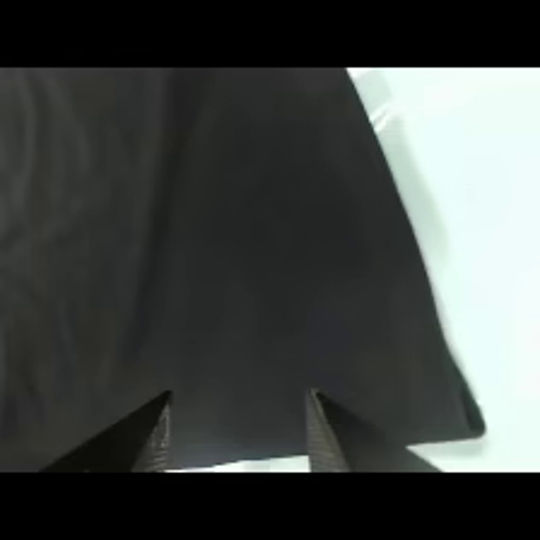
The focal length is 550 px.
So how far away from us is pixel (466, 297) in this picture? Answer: 217 millimeters
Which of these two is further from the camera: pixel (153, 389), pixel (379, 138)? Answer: pixel (153, 389)
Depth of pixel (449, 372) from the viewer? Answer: 227 millimeters
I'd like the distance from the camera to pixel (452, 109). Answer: 199 millimeters
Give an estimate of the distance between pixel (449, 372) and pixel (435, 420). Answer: 24 millimeters
